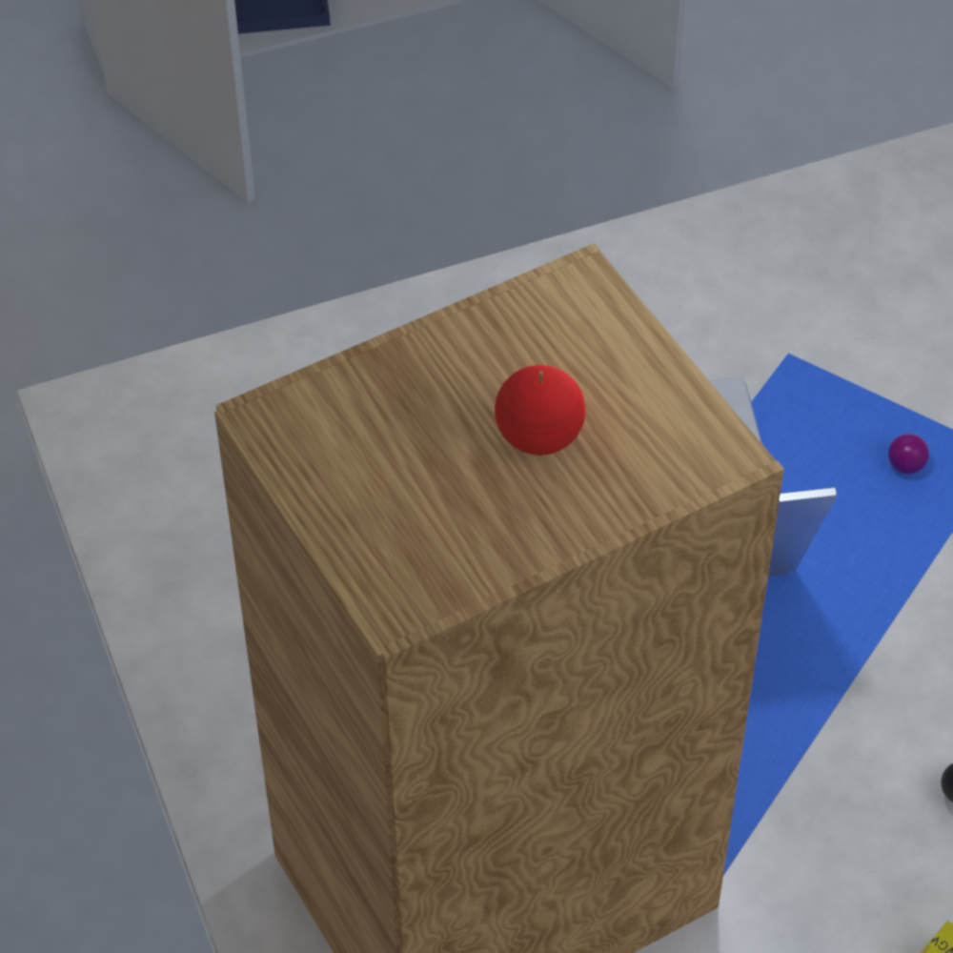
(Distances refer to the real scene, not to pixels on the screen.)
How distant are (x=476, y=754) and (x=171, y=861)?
134.9 centimetres

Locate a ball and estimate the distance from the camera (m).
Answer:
(908, 454), 2.404 m

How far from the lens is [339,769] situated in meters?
1.798

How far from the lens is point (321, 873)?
2.015m

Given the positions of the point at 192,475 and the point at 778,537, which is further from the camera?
the point at 192,475

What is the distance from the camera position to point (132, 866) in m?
2.981

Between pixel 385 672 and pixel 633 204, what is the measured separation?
217.8 centimetres

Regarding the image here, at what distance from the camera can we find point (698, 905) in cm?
211.0

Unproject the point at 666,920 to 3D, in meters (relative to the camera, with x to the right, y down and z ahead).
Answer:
(0.162, 0.377, 2.097)

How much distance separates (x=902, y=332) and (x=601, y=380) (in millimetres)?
916

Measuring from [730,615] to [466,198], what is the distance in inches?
78.40

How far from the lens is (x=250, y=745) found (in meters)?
2.242

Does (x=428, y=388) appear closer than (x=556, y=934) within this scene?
Yes

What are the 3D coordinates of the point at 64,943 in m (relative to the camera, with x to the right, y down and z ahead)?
(-0.487, 0.553, 2.917)

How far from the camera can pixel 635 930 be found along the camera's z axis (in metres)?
2.078

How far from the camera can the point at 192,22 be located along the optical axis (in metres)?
3.478

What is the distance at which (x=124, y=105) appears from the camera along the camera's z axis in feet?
12.468

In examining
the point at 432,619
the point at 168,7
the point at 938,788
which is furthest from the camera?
the point at 168,7
